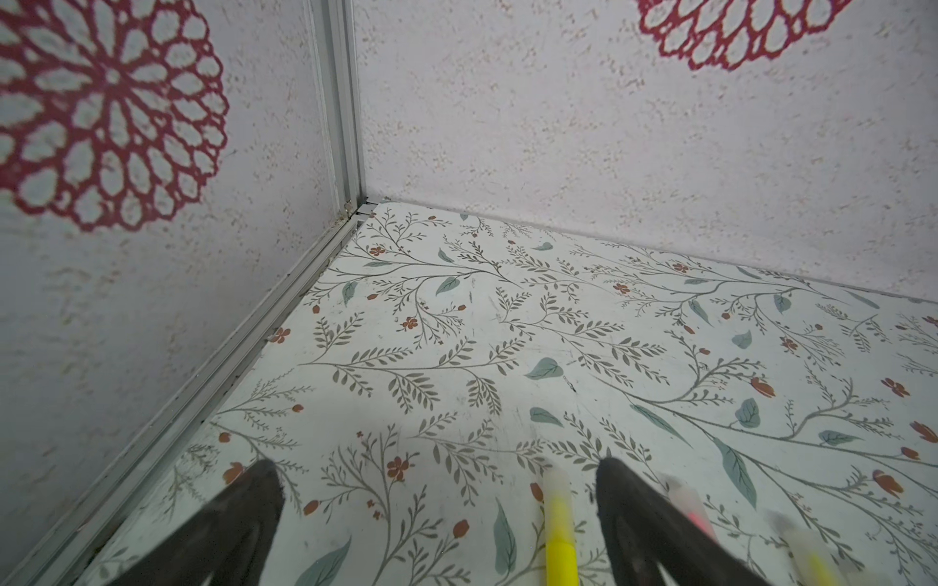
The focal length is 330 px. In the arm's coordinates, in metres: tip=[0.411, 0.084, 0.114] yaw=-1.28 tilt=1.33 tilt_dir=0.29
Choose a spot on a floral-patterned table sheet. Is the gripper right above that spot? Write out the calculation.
Floral-patterned table sheet: pixel (480, 350)
Where the gripper would land: (431, 575)
Error right in the image ≈ 0.038 m
Error up in the image ≈ 0.137 m
Image right, in the arm's axes = (cos(yaw), sin(yaw)) = (cos(-1.28), sin(-1.28)) = (0.287, -0.958)
Image up, in the arm's axes = (-sin(yaw), cos(yaw)) = (0.958, 0.287)
Move = error right · image right + error up · image up = 0.038 · (0.287, -0.958) + 0.137 · (0.958, 0.287) = (0.142, 0.003) m
New position = tip + move = (0.411, 0.084) + (0.142, 0.003) = (0.553, 0.087) m
Distance to move = √(0.142² + 0.003²) = 0.142 m
Lined up (within 0.02 m)? 0.142 ≥ 0.02, so no
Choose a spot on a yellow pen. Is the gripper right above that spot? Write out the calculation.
Yellow pen: pixel (558, 503)
Where the gripper would land: (431, 575)
Error right in the image ≈ 0.072 m
Error up in the image ≈ 0.028 m
Image right, in the arm's axes = (cos(yaw), sin(yaw)) = (cos(-1.28), sin(-1.28)) = (0.287, -0.958)
Image up, in the arm's axes = (-sin(yaw), cos(yaw)) = (0.958, 0.287)
Move = error right · image right + error up · image up = 0.072 · (0.287, -0.958) + 0.028 · (0.958, 0.287) = (0.047, -0.061) m
New position = tip + move = (0.411, 0.084) + (0.047, -0.061) = (0.458, 0.023) m
Distance to move = √(0.047² + (-0.061)²) = 0.077 m
Lined up (within 0.02 m)? 0.077 ≥ 0.02, so no
